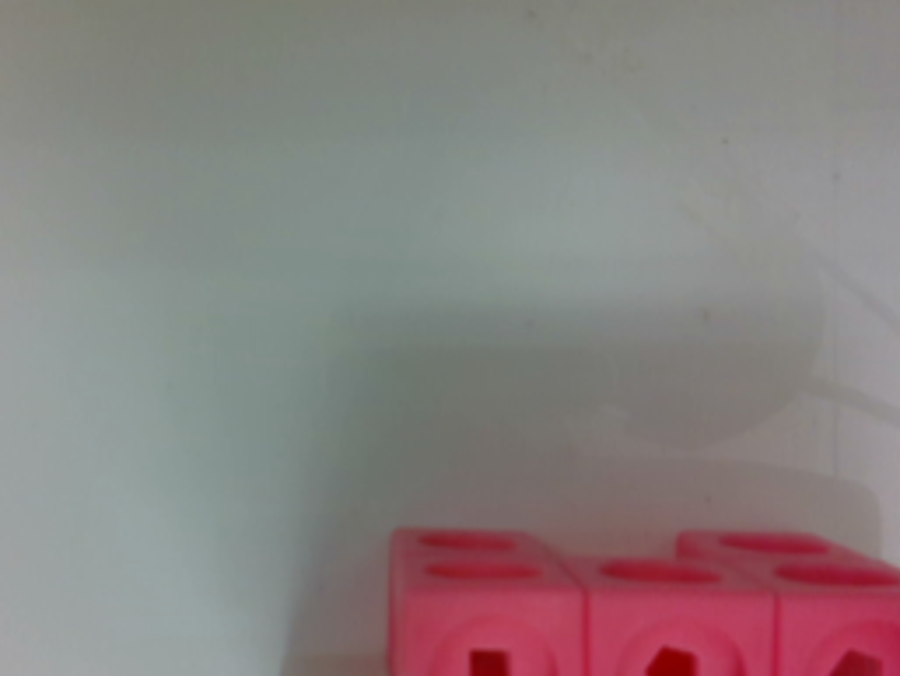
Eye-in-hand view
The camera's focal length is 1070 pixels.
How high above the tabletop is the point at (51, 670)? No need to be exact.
Measured up from the tabletop, the point at (51, 670) is at 0 cm.

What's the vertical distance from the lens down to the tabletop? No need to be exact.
The camera is 15 cm above the tabletop.

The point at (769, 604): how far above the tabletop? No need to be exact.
Measured up from the tabletop, the point at (769, 604) is at 4 cm.

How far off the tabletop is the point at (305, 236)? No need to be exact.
Relative to the tabletop, the height of the point at (305, 236) is 0 cm.

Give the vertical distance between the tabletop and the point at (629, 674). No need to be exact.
The point at (629, 674) is 4 cm above the tabletop.

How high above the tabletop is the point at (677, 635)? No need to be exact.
Relative to the tabletop, the height of the point at (677, 635) is 4 cm.

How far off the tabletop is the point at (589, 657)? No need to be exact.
The point at (589, 657) is 4 cm above the tabletop.

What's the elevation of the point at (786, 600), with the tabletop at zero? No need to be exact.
Relative to the tabletop, the height of the point at (786, 600) is 4 cm.

